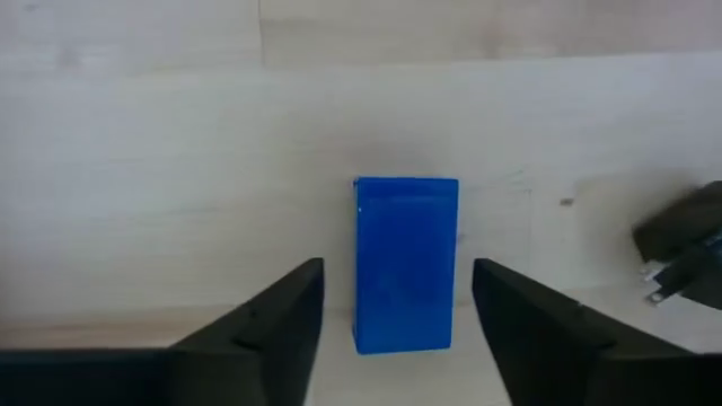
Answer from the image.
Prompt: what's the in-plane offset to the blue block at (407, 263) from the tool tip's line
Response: Right by 0.3 cm, up by 0.1 cm

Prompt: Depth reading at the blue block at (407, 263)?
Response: 11.2 cm

